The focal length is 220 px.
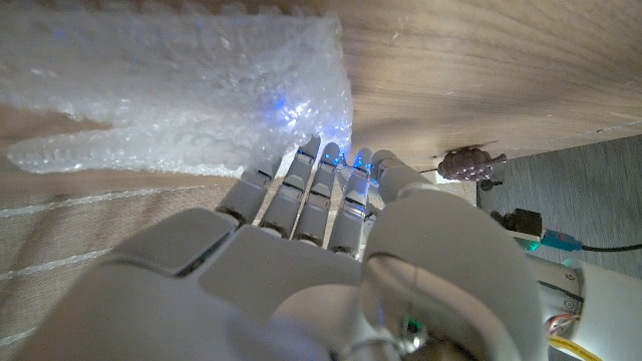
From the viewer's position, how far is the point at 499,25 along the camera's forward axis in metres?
0.103

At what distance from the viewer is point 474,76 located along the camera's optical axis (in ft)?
0.487

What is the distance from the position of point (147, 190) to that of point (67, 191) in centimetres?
12.0

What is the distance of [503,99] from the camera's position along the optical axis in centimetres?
19.2

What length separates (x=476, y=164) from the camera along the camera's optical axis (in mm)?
396

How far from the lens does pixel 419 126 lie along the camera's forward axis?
0.820 ft

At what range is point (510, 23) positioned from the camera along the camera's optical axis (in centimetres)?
10.2

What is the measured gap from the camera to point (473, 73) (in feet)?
0.474

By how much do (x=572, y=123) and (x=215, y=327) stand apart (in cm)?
45.9

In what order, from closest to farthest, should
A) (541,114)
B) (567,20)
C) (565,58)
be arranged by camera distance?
1. (567,20)
2. (565,58)
3. (541,114)

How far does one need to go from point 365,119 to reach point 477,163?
30.0cm

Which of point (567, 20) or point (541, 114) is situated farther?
point (541, 114)

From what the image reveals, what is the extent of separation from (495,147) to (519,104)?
27.9cm

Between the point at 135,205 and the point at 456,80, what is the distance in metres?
0.630

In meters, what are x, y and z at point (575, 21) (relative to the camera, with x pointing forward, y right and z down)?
(0.105, 0.118, -0.072)

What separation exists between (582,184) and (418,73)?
6.112ft

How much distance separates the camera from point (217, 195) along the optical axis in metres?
0.568

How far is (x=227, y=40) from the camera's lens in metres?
0.086

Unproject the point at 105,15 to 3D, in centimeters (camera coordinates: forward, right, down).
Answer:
(7.6, -7.5, -5.4)

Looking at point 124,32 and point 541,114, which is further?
point 541,114

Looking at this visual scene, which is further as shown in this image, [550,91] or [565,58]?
[550,91]

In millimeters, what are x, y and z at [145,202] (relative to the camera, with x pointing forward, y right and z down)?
(508, -408, 29)

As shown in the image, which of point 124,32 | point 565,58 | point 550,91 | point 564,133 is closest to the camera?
point 124,32
